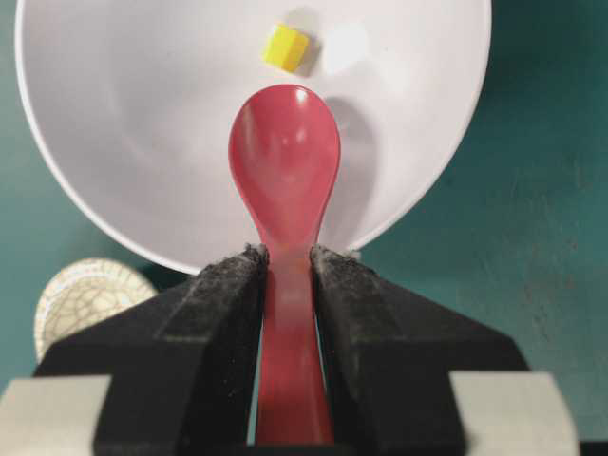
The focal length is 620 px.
To grasp the block, the gripper must open about 1.3cm.
The direct distance between the spoon @ (285, 171) and the block @ (286, 47) works out to 6.1cm.
The estimated depth of the block from the camera is 22.7cm.
Relative to the camera, the spoon sits at a depth of 19.1cm.
